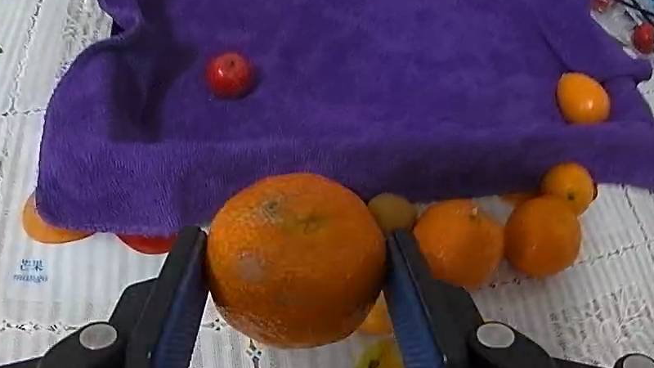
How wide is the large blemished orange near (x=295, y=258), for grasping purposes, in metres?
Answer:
0.040
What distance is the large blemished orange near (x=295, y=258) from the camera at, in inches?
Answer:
4.0
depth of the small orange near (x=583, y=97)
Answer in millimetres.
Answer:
282
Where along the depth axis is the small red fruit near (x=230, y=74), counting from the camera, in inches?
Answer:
10.2
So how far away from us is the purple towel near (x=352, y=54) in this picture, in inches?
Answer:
12.1
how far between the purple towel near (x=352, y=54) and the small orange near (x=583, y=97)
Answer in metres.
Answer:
0.152
